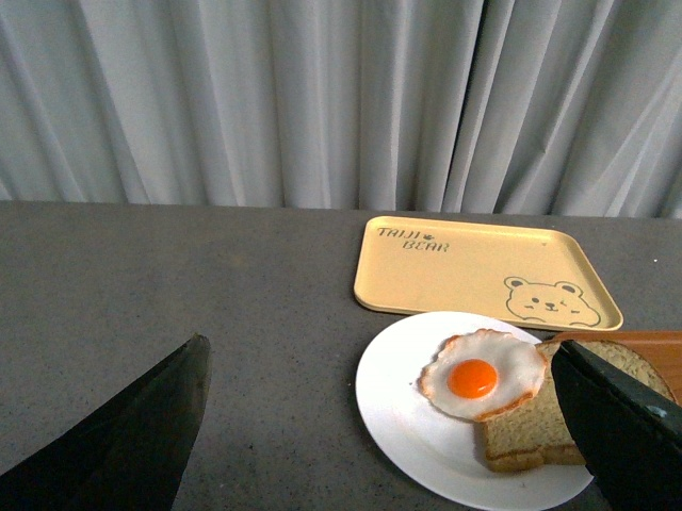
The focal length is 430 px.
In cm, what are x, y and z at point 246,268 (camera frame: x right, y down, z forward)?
(-12.6, 1.0, 57.2)

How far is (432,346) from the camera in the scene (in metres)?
0.42

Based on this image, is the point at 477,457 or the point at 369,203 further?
the point at 369,203

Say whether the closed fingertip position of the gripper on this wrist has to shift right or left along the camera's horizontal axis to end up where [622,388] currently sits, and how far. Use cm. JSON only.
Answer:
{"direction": "right", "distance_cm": 4.4}

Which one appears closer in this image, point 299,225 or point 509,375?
point 509,375

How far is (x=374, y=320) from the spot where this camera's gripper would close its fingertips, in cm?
38.2

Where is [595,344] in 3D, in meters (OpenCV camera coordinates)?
(0.213, 0.069, 0.353)

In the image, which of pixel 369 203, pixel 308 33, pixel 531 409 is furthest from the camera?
pixel 369 203

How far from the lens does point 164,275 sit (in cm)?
55.6

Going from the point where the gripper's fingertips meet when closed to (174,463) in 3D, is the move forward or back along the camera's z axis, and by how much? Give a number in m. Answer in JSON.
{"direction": "back", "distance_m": 0.018}

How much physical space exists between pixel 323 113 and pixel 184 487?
1.668ft

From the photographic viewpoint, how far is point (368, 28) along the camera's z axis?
567 millimetres

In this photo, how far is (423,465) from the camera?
314mm

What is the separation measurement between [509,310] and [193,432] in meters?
0.47

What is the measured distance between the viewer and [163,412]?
3.06 inches

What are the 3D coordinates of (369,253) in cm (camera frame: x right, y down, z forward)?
(4.0, -1.1, 60.3)

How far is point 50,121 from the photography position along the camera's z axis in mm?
647

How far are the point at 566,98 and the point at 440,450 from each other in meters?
0.52

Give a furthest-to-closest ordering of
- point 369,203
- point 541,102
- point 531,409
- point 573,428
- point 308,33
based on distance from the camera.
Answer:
point 369,203 > point 541,102 > point 308,33 > point 531,409 > point 573,428

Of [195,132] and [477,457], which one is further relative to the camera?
[195,132]

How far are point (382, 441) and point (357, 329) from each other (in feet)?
0.51

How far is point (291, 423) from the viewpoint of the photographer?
1.188 ft

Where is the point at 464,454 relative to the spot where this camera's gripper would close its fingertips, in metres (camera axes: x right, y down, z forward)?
(0.089, 0.132, 0.235)

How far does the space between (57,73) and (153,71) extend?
0.14m

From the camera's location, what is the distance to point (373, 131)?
642mm

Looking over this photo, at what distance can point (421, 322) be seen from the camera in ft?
1.42

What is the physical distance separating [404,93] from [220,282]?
0.38 meters
